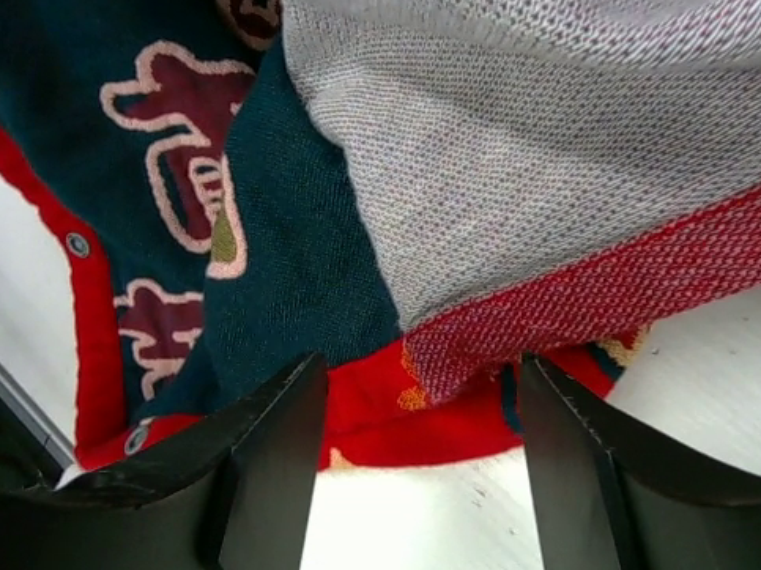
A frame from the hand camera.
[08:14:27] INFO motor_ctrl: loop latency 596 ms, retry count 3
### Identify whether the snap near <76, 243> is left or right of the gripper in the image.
left

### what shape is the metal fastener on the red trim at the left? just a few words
small and round

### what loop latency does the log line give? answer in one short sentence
the loop latency is 596 ms.

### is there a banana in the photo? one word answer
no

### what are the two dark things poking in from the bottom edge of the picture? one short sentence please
they're the two fingers of a gripper.

